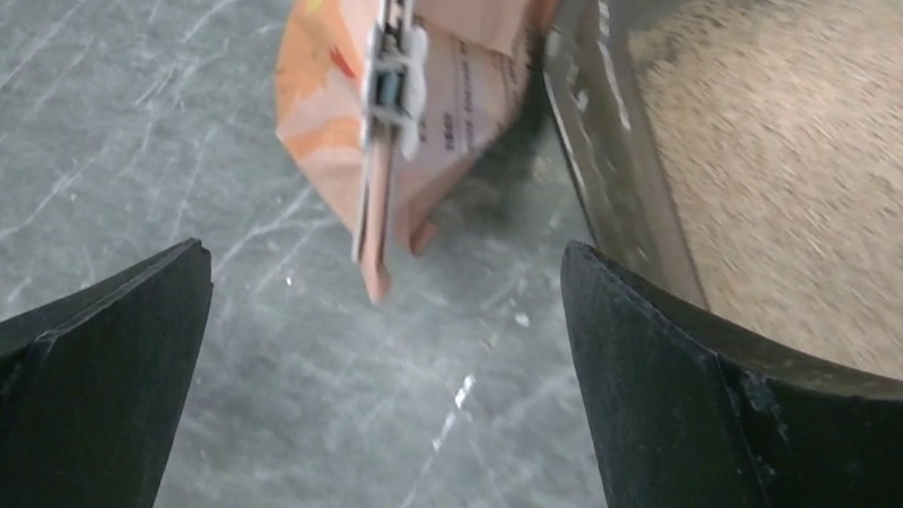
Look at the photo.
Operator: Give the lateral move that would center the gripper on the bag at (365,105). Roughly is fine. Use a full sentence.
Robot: The side-to-side move that centers the gripper on the bag is 1 centimeter to the left.
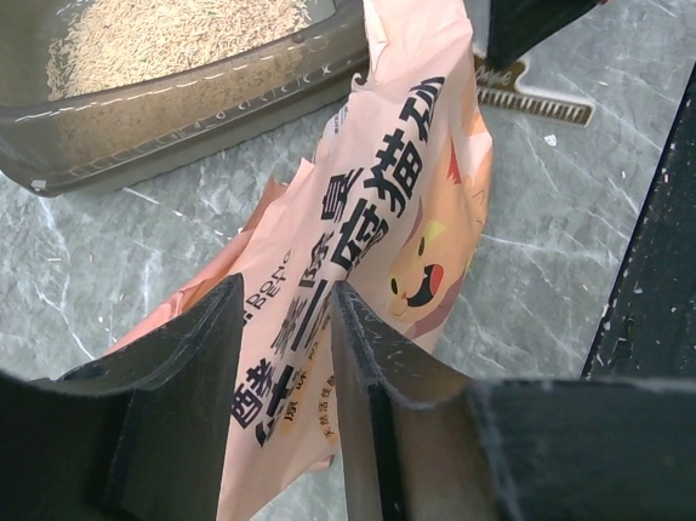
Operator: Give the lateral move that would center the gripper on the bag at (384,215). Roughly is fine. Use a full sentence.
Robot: The side-to-side move that centers the gripper on the bag is 3 centimeters to the right.
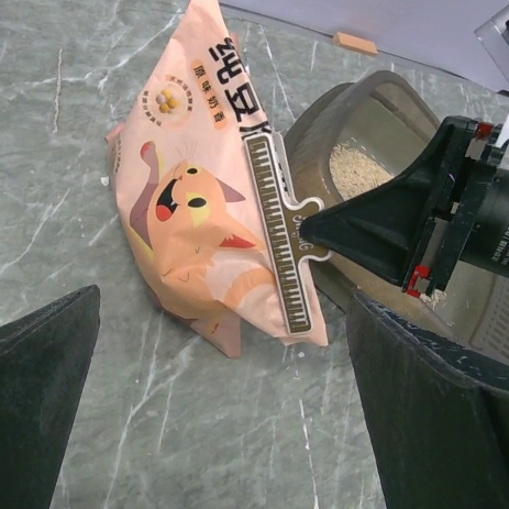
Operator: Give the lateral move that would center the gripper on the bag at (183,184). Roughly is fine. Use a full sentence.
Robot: The side-to-side move that centers the gripper on the bag is 4 centimeters to the left.
